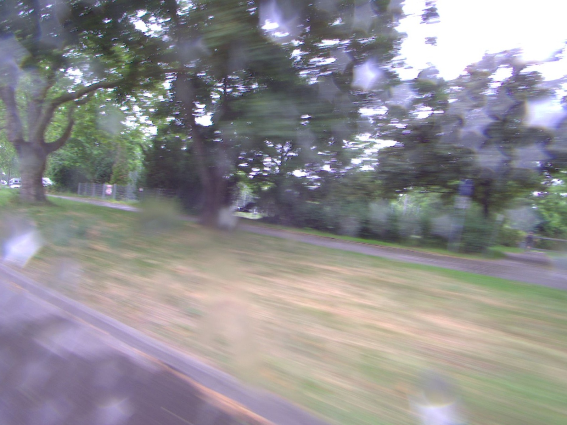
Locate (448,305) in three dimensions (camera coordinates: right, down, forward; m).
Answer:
(2.36, 1.28, 5.09)

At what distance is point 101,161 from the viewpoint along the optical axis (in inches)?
1294

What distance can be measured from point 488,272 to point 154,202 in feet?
71.7

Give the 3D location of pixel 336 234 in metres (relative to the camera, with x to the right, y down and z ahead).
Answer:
(2.55, 1.03, 17.06)

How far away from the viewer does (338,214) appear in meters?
17.1

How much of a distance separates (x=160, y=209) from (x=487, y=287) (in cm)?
2139

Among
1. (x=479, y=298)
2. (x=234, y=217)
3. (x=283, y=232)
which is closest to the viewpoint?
(x=479, y=298)

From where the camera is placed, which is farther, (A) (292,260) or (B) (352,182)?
(B) (352,182)

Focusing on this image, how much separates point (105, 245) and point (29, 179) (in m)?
9.12

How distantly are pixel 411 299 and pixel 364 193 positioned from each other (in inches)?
535

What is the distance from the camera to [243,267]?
6657 mm

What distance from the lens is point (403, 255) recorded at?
11765mm

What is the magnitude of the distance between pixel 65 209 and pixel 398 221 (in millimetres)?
14088

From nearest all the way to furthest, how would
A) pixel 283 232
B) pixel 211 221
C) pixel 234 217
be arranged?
pixel 211 221 < pixel 283 232 < pixel 234 217

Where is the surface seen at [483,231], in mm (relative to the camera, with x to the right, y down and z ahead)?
(7513, 712, 13491)

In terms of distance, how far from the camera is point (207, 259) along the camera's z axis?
23.5 ft

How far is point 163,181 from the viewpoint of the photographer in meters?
25.1

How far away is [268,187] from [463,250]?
37.2 ft

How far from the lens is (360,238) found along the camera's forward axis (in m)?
16.1

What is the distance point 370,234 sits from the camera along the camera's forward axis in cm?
1593

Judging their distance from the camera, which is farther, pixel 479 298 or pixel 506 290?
pixel 506 290

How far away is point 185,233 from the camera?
9.82 meters
